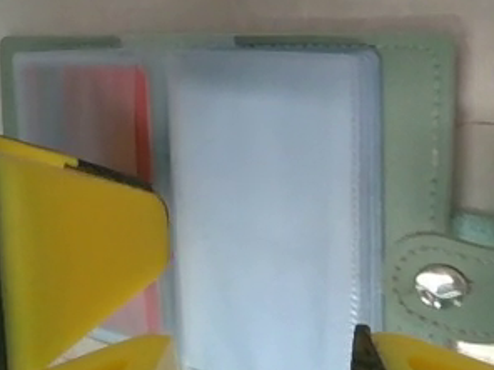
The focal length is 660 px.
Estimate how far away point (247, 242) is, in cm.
17.9
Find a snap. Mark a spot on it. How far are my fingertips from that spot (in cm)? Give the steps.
Where the fingertips would meet: at (266, 367), depth: about 9.3 cm
Snap: at (443, 287), depth: about 15.2 cm
Ahead = object depth - fingertip depth = 15.2 - 9.3 = 5.9 cm
Right of the fingertips: about 4.2 cm
Down from the fingertips: about 0.4 cm
Total distance = sqrt(ahead^2 + right^2 + down^2) = sqrt(5.9^2 + 4.2^2 + 0.4^2) = 7.3 cm
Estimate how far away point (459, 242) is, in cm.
14.9
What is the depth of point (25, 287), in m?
0.102
